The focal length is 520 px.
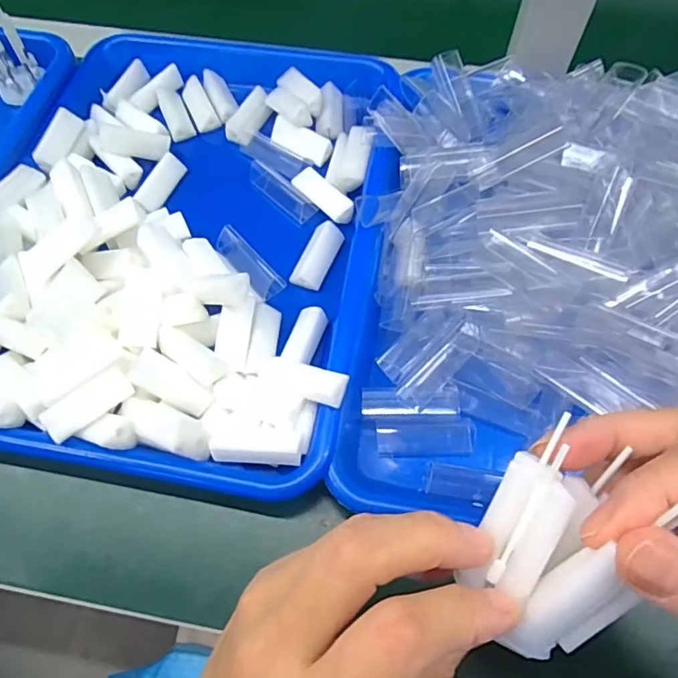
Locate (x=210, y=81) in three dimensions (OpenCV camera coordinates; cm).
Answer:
(-10.0, -20.0, 40.6)

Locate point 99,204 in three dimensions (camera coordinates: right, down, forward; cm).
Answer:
(-15.4, -8.7, 33.6)

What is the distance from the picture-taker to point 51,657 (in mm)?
998

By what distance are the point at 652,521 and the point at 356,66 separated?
365 millimetres

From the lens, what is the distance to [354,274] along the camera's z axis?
320 millimetres

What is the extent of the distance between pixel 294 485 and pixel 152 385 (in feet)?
0.319

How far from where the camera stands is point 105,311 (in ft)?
0.953

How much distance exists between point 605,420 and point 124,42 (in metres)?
0.432

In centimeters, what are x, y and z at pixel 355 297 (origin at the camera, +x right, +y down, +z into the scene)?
(1.0, -2.5, 31.5)

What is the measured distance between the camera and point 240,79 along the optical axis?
16.36 inches

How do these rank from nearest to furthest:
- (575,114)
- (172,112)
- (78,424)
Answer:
(78,424) < (575,114) < (172,112)

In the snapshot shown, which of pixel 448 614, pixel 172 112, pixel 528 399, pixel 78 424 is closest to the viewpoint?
pixel 448 614

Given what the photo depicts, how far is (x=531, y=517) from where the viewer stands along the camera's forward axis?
0.566ft

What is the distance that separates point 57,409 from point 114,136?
0.674 ft

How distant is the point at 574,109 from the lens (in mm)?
337

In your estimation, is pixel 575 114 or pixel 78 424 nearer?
pixel 78 424

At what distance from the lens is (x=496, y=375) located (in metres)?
0.310

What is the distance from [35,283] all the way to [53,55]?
0.205 metres

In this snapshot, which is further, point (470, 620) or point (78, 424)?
point (78, 424)

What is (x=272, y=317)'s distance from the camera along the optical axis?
322 mm

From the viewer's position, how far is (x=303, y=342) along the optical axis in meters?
0.310

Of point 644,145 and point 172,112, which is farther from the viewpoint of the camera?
point 172,112

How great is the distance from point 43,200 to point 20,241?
3.5cm
